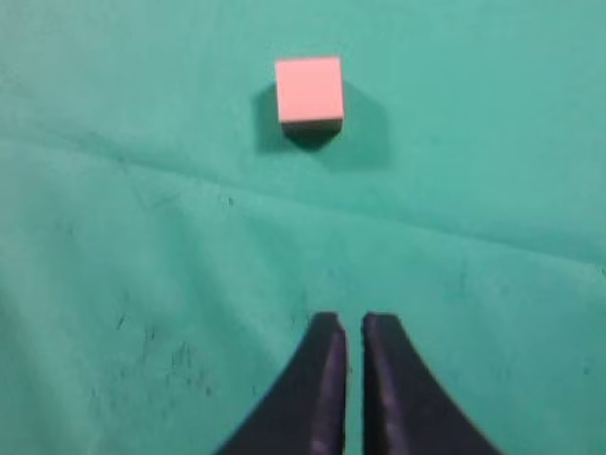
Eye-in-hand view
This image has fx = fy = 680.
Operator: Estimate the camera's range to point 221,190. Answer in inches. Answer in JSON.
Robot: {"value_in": 14}
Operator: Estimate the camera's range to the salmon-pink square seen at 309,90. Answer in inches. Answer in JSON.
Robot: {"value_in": 13}
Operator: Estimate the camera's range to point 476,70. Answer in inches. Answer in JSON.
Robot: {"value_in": 14}
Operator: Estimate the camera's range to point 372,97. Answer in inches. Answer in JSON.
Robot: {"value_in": 14}
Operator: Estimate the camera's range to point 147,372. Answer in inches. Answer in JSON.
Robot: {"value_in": 13}
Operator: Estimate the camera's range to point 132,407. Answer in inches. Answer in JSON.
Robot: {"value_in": 13}
